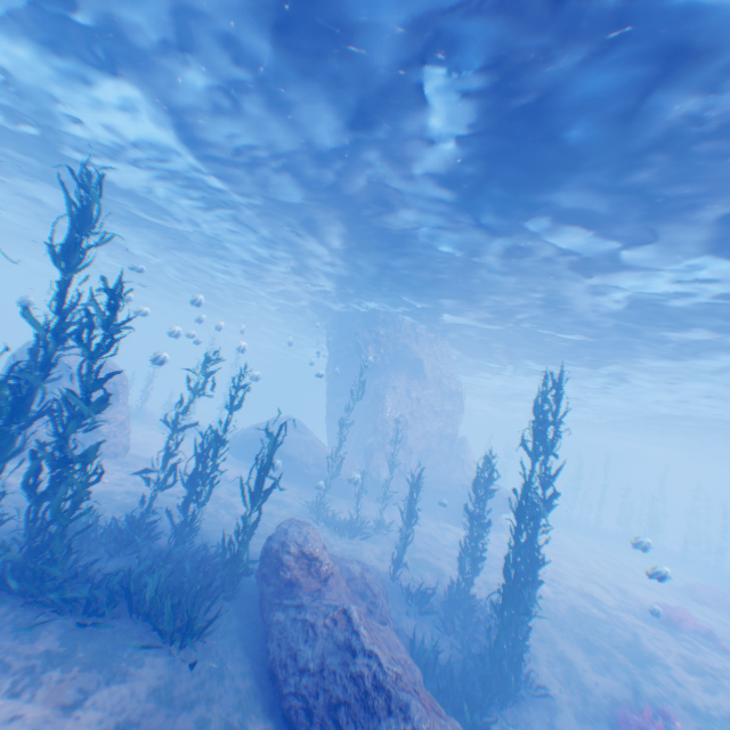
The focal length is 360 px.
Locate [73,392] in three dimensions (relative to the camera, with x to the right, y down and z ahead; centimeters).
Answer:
(-601, 58, 753)

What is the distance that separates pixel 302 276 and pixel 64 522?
62.4 feet

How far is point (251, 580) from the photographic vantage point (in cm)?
984

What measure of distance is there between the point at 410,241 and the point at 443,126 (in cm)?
621

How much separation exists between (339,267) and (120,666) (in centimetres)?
1809

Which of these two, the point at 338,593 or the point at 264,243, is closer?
the point at 338,593

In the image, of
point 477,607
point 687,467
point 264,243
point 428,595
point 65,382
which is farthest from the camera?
point 687,467

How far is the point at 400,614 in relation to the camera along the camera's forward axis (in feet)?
37.1

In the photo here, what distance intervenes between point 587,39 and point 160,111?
12.2 meters

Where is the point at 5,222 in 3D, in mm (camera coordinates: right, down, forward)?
(-30425, -12006, 30859)

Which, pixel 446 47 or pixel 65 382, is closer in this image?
pixel 446 47

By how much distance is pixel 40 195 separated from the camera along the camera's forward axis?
22.3 m

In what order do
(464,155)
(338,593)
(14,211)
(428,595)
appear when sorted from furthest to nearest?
1. (14,211)
2. (428,595)
3. (464,155)
4. (338,593)

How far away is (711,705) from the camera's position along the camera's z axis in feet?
34.5

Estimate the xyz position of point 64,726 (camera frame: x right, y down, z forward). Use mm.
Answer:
(-3979, 4779, 4832)

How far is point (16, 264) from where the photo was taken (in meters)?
50.4

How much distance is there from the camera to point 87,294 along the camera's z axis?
61.9 m

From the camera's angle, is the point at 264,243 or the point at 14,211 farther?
the point at 14,211

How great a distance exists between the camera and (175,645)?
682cm

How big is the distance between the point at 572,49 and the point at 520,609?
12.7m

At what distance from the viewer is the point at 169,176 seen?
51.9 feet

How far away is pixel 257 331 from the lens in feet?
166

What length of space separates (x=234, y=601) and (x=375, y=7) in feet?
43.4
